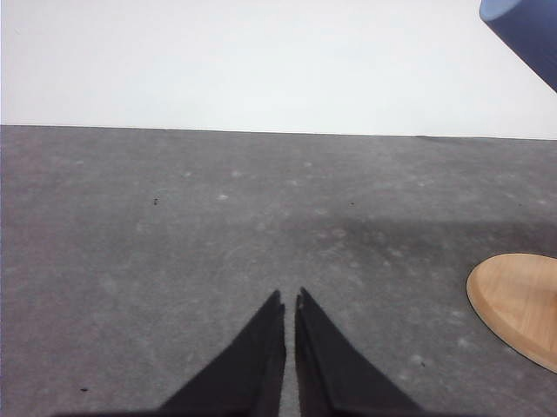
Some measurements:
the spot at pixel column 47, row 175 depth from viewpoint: 50.7 centimeters.
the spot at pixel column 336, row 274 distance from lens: 36.3 centimeters.
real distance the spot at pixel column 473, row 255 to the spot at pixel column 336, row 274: 15.4 centimeters.
